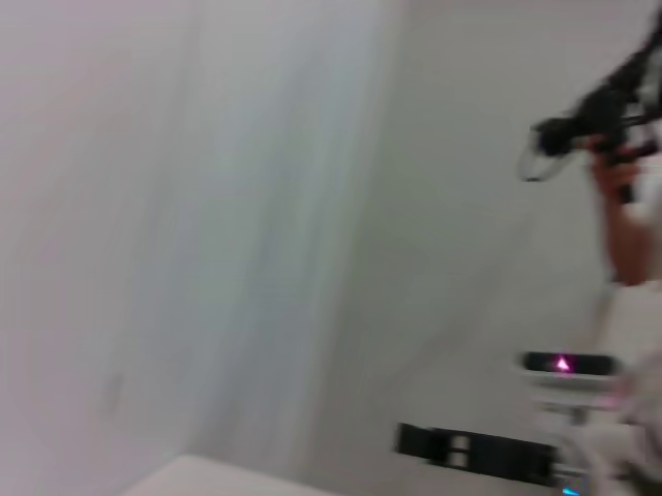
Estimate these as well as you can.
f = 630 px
### Checking: how far is the spot at (x=519, y=247) from my camera right now, in millimeters?
1675 mm

### quick check: the spot at (x=519, y=266) or the spot at (x=221, y=366) closer to cam?
the spot at (x=221, y=366)

### Tell me the distance from the camera to the spot at (x=60, y=237). (Unit: millimeters)
541 mm

### Camera-to-spot at (x=124, y=479) range, in millimeters?
767 mm

### What's the straight distance from the spot at (x=519, y=266) over to the spot at (x=124, y=479), in millimeters?
1207 mm

### Has the spot at (x=80, y=200) got more than 250 mm of space between it and the camera?
yes

### Give me the range from the camera to the spot at (x=513, y=68). (Unit: millimeters)
1662 mm

